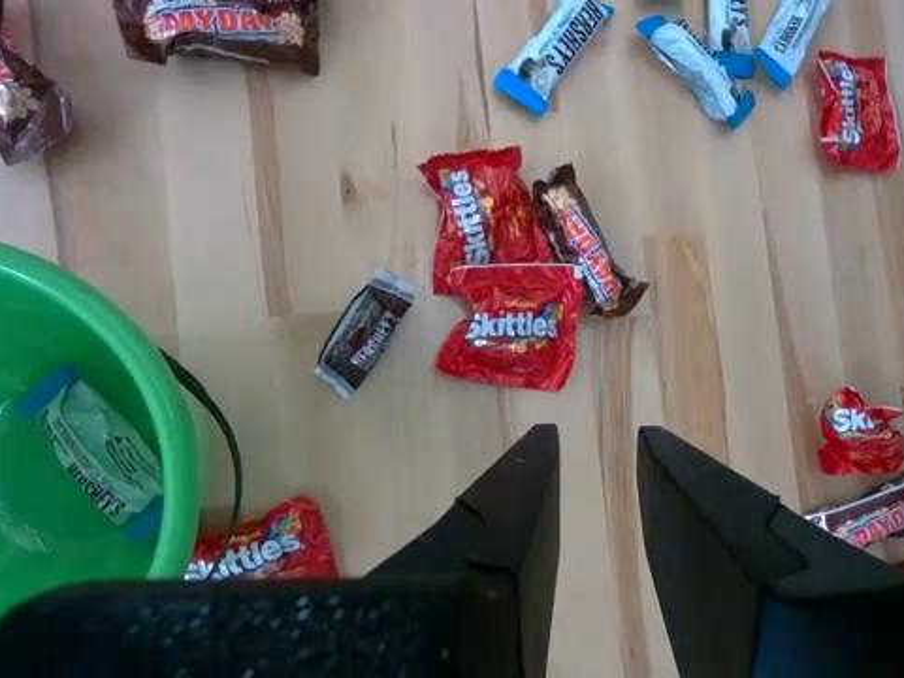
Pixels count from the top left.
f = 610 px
Say whether the arm needs to shift left or right to align with the red packet near (509, 347).
Answer:
Left.
Given the gripper's current pointing direction, how far ahead of the fingertips is the red packet near (509, 347)? Roughly is fine.
Answer:
9 inches.
to reach the green bucket near (27, 537) do the jaws go right?
Answer:
No.
Teleop question: on the wrist feed, do I drive up or down to aim at the green bucket near (27, 537)?
Answer:
Down.
